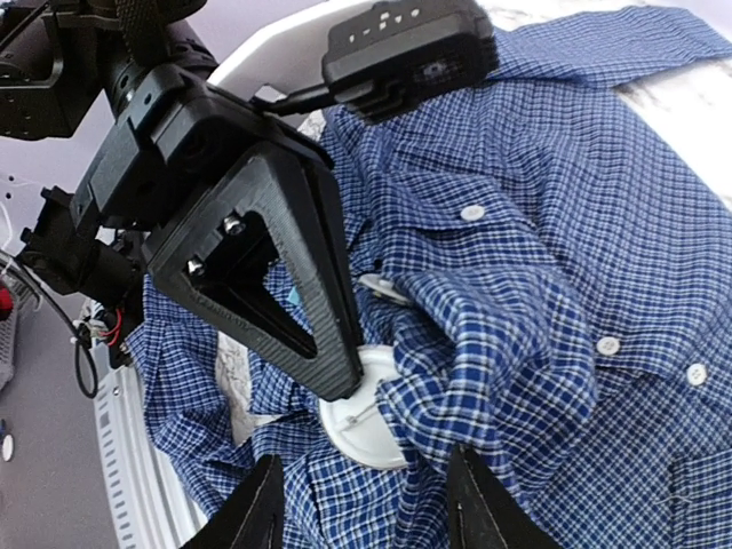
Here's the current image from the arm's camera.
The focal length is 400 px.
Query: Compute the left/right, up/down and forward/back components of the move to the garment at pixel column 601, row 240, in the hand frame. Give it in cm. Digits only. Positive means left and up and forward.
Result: (-15.5, 1.0, 14.2)
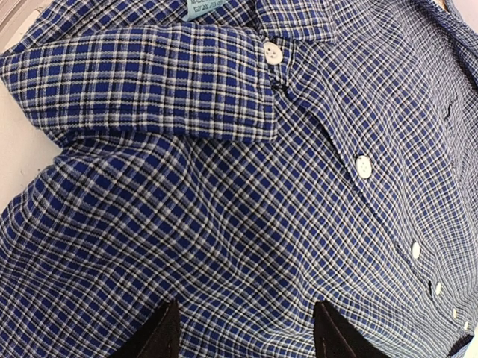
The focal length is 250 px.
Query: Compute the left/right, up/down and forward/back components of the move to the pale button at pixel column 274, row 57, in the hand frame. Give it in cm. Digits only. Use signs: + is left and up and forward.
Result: (-1.2, 9.5, 4.7)
